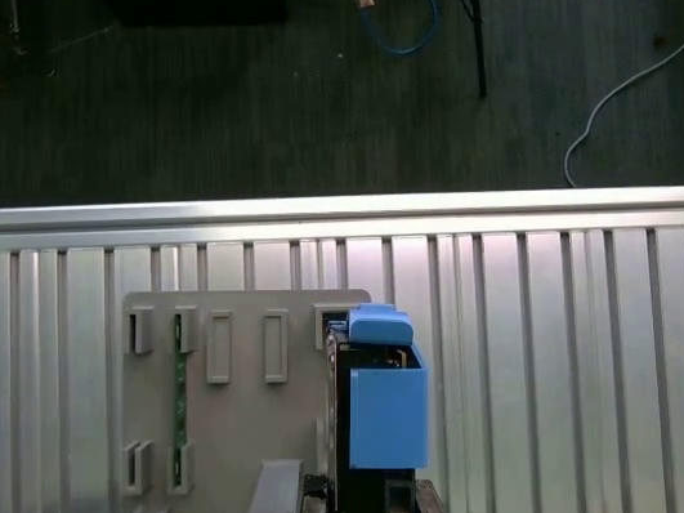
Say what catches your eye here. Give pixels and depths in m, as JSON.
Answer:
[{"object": "floor", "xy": [649, 80], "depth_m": 1.358}, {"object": "disk", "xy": [387, 396], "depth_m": 0.125}, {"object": "holder block", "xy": [237, 401], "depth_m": 0.414}]

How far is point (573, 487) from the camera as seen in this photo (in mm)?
430

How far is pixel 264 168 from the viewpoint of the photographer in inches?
50.15

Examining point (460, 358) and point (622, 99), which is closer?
point (460, 358)

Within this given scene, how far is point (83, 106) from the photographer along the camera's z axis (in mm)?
1270

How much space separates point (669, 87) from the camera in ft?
4.460

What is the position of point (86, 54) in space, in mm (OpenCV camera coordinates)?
(-637, -503, 1283)

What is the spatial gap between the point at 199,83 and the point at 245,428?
1.082 m

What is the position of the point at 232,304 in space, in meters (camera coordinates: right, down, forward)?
(-0.091, 0.040, 0.422)

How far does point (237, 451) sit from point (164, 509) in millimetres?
74

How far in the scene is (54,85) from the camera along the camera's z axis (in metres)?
1.273

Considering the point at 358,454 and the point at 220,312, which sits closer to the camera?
the point at 358,454

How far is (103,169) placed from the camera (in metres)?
1.256

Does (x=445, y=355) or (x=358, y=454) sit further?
(x=445, y=355)

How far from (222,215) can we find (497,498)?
338 millimetres

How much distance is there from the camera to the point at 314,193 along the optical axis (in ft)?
4.178

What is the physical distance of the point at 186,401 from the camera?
412 mm

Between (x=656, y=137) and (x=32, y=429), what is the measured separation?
1499 millimetres
